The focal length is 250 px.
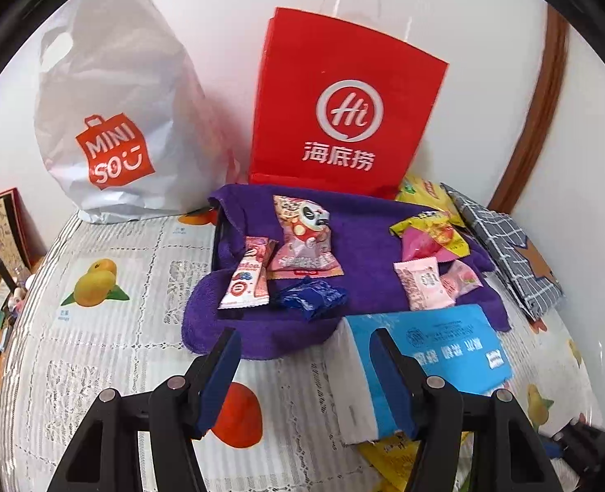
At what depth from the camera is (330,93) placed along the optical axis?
0.259 m

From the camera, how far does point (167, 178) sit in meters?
0.251

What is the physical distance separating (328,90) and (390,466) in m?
0.367

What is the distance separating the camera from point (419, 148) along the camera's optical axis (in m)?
0.459

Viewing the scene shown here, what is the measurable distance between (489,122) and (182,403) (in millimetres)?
706

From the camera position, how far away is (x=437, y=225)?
0.963 ft

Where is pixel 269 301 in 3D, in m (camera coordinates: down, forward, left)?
(0.046, 0.204, 0.027)

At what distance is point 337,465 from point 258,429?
6.4 centimetres

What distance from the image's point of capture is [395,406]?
0.071m

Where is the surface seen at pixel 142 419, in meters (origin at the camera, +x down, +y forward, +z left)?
(0.054, 0.054, 0.053)

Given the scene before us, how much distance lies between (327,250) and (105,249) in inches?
10.36

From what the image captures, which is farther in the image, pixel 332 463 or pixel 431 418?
pixel 332 463

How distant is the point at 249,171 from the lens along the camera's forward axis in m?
0.319

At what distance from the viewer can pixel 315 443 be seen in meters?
0.139

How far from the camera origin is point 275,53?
0.709 ft

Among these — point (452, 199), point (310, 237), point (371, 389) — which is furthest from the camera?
point (452, 199)

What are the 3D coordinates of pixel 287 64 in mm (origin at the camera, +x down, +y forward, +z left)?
(-204, 228, 17)

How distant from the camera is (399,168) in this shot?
33.6cm

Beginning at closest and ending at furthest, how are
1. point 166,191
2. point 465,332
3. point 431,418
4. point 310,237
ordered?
point 431,418 → point 465,332 → point 310,237 → point 166,191

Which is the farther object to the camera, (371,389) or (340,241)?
(340,241)

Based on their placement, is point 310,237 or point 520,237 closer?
point 310,237

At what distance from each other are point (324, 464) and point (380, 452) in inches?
1.63

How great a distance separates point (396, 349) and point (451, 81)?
1.764 ft
